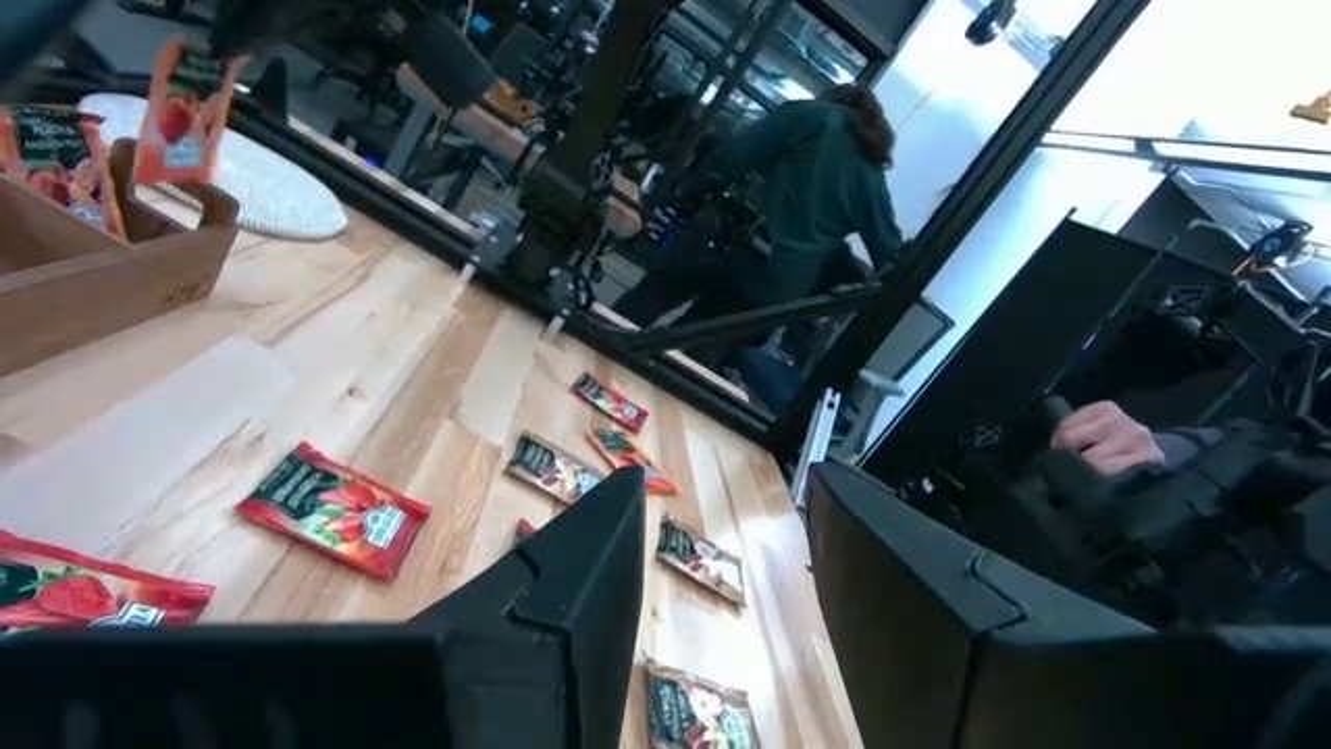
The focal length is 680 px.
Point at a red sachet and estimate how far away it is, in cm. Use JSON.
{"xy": [317, 500], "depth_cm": 32.5}
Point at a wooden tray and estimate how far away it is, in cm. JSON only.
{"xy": [90, 281], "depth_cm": 30.2}
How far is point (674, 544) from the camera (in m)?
0.498
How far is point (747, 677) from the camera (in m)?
0.418
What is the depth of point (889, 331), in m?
0.786
